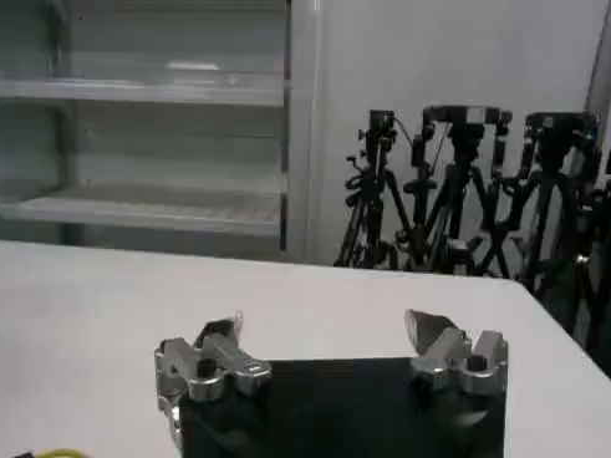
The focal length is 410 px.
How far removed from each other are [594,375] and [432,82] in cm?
136.7

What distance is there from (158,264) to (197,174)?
0.931 metres

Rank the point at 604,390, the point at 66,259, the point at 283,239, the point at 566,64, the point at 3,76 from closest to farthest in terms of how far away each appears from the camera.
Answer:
the point at 604,390, the point at 66,259, the point at 283,239, the point at 3,76, the point at 566,64

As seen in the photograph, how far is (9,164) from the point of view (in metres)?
1.371

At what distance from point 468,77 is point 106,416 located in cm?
162.7

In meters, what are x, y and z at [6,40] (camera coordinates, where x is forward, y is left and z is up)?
(1.333, 0.944, 0.595)

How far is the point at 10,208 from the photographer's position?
4.265 ft

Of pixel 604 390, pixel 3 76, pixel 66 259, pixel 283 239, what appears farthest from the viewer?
pixel 3 76

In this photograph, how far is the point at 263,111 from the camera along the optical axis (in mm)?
1493

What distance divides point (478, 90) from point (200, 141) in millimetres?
1077

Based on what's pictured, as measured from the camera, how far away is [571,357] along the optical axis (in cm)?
46.7

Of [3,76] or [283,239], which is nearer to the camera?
[283,239]

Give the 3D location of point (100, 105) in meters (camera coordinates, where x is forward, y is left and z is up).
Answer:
(1.561, 0.765, 0.460)

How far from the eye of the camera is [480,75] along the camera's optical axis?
1562mm

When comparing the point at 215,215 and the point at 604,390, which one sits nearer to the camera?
the point at 604,390

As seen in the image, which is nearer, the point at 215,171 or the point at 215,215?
the point at 215,215

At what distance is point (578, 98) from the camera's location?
5.102 feet

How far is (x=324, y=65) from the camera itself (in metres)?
1.585

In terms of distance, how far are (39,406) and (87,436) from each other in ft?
0.228

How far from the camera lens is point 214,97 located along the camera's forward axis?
1.136m

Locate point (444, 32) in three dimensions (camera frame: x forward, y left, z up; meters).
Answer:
(1.533, -0.523, 0.733)

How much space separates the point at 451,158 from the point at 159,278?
1.247 m

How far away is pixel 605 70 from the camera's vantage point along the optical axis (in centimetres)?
150.0
